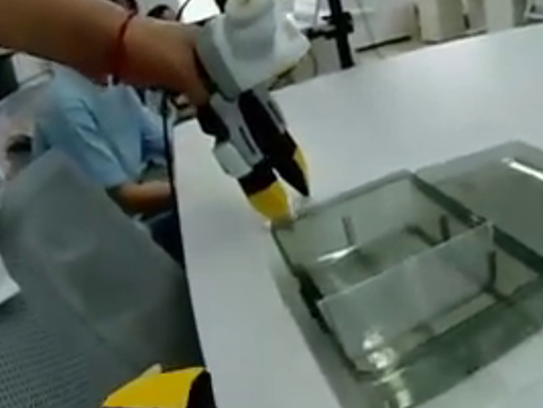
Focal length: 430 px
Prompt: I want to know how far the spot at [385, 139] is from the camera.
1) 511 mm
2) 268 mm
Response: 1)

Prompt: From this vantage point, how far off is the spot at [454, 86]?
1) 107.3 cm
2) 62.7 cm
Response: 2)

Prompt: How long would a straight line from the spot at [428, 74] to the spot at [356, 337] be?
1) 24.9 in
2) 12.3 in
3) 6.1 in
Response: 1)

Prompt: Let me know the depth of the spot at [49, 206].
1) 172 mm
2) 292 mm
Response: 2)

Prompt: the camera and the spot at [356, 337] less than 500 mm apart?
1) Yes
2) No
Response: 1)

